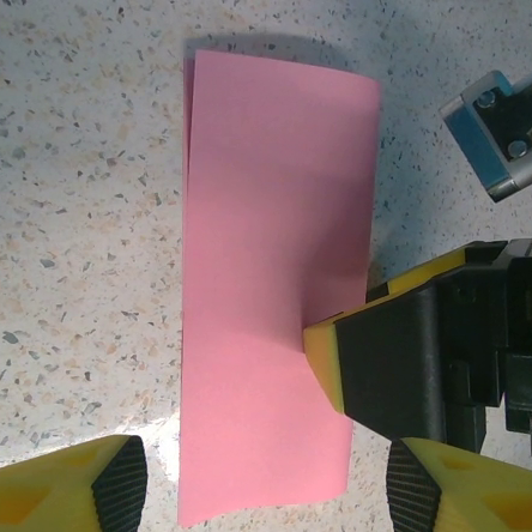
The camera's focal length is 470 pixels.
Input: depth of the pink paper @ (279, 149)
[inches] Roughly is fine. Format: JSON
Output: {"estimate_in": 8}
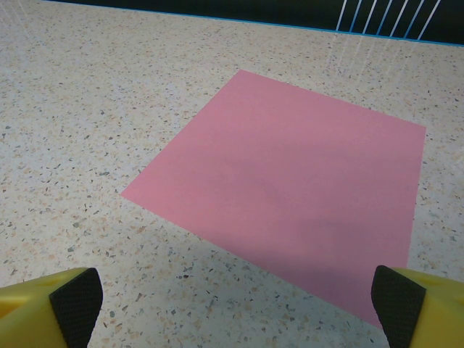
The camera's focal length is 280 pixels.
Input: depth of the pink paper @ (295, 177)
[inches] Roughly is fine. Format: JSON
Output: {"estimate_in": 9}
